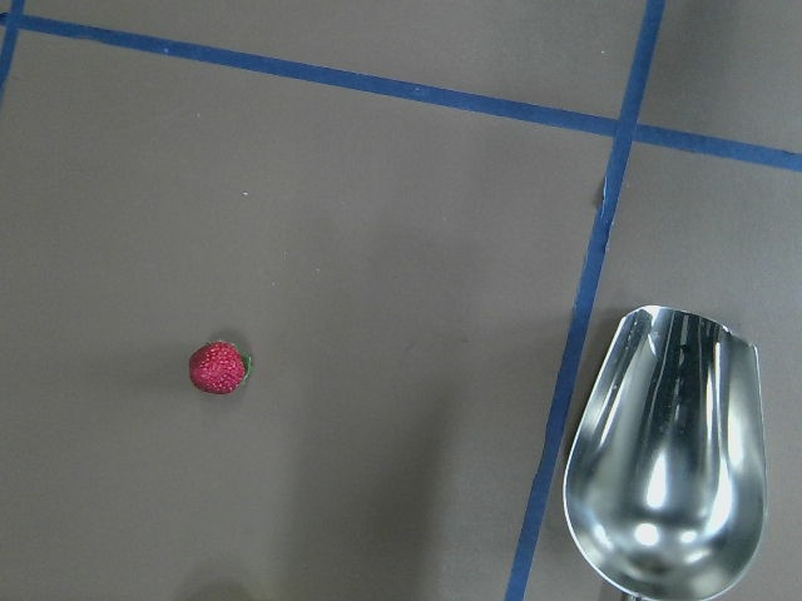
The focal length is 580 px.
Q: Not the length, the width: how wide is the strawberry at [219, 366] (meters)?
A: roughly 0.035 meters
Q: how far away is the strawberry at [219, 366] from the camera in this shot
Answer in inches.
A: roughly 13.3 inches
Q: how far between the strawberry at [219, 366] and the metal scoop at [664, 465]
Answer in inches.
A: roughly 10.0 inches
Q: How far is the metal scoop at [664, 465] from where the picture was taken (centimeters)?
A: roughly 30.9 centimeters
